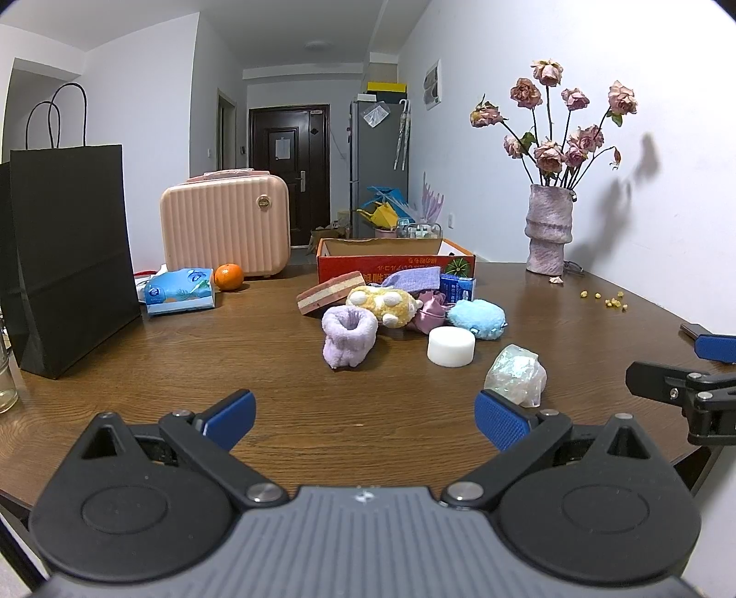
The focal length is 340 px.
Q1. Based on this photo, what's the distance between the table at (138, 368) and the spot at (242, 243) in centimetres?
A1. 41.4

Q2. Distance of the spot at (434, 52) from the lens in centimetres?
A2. 207.7

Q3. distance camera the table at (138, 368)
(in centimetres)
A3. 38.9

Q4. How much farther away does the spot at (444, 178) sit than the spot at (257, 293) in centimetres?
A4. 154.3

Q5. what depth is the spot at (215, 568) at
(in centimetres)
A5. 3.7

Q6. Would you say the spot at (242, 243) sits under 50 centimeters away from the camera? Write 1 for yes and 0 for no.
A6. 0

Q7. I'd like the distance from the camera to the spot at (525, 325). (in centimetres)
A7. 52.9

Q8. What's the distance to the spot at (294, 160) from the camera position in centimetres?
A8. 464.1

